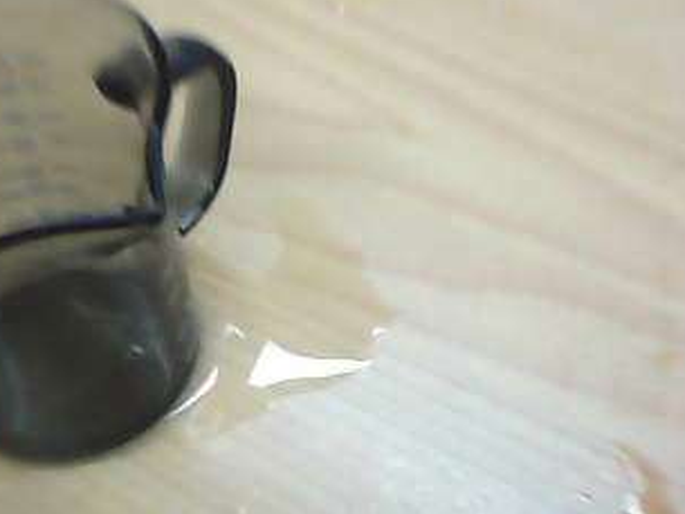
What is the distance between the camera and point [492, 281] in centimeters?
20.3 cm.
What's the depth of point [320, 322] in this frame in centimeters?
19.7 cm.
I want to know how far point [270, 441] is from the camera. In centimeters, please.
18.1 cm.
